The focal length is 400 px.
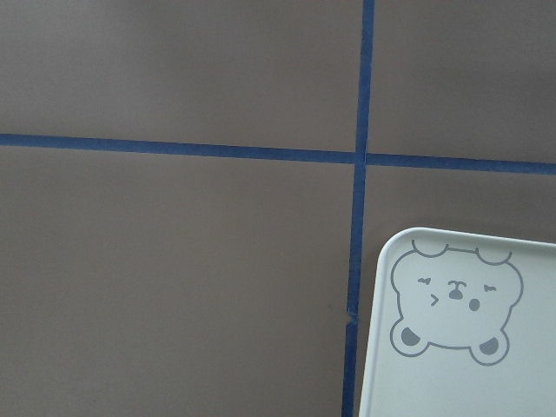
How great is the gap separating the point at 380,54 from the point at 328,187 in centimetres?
12.2

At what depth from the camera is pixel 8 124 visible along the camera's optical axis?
1.138ft

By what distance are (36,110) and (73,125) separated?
35 mm

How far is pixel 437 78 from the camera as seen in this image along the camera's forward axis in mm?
346

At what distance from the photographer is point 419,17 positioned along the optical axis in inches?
13.63

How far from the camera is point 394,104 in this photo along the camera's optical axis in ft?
1.136

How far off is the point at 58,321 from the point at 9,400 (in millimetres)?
80

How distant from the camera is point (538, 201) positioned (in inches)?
13.61

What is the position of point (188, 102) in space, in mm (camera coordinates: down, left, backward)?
(-93, 78, -347)

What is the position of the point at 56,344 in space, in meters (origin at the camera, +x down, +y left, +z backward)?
(0.115, 0.190, -0.345)

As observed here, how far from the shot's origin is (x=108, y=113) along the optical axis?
0.347 metres

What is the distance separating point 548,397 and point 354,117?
0.290 meters

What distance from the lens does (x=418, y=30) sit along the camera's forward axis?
1.136ft

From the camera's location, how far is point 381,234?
0.346 metres

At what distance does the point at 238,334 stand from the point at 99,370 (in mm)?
123

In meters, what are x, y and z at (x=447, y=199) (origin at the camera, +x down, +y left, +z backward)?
(-0.010, -0.145, -0.346)

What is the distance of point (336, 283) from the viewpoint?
34.6cm

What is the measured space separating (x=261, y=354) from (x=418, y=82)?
26.8 centimetres
